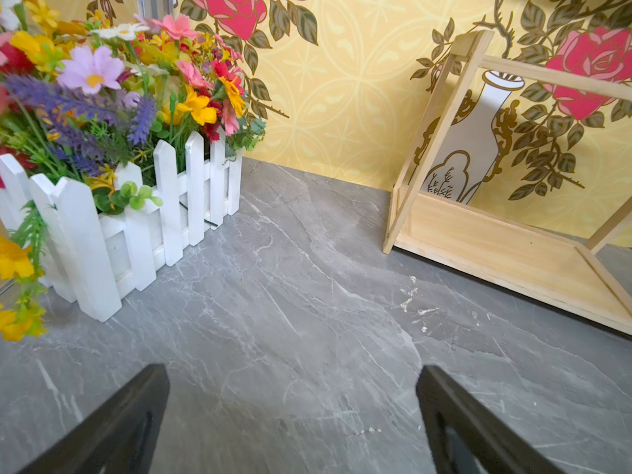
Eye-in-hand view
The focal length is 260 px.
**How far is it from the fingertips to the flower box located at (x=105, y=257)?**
Around 16.6 centimeters

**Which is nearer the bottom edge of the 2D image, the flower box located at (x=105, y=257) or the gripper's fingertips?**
The gripper's fingertips

